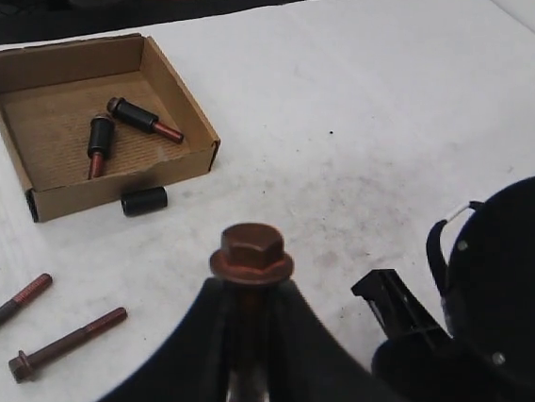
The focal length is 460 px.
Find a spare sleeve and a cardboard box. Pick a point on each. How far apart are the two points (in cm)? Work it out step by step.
Spare sleeve: pixel (145, 202), depth ≈ 36.6 cm
Cardboard box: pixel (85, 193), depth ≈ 34.7 cm
Gap in the image plane ≈ 4.1 cm
Depth gap = 36.6 − 34.7 = 1.9 cm
Distance = √(gap in the image plane² + depth gap²) = √(4.1² + 1.9²) = 4.5 cm
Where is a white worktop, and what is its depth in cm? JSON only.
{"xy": [366, 122], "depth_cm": 50.7}
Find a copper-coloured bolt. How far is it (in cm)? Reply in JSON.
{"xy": [252, 256], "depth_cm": 10.7}
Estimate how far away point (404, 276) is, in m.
0.387
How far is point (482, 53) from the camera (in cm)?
65.4
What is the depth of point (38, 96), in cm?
42.6
